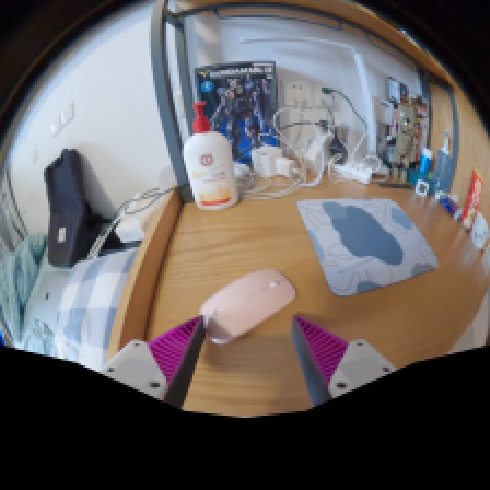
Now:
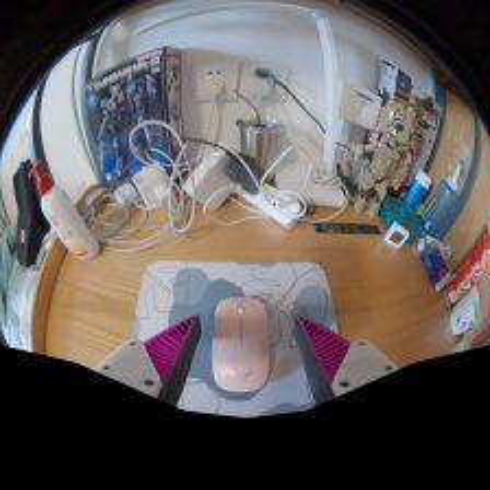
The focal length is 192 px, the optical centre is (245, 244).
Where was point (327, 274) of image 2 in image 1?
[397, 204]
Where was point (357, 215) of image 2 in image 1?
[395, 180]
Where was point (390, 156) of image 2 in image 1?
[406, 139]
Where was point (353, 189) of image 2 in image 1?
[388, 165]
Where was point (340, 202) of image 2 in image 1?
[385, 171]
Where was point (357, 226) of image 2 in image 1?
[399, 184]
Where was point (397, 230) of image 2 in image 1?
[421, 183]
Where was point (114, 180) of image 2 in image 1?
hidden
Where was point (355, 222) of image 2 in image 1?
[397, 182]
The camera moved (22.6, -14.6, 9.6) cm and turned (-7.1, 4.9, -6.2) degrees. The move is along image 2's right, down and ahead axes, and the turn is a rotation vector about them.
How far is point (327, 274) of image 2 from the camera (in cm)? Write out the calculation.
Match in image 1: (397, 204)
Lens distortion: too large to triangulate
Depth by eye ≈ 26.4 cm
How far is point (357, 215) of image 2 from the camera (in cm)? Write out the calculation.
Match in image 1: (395, 180)
Lens distortion: too large to triangulate
Depth by eye ≈ 35.0 cm
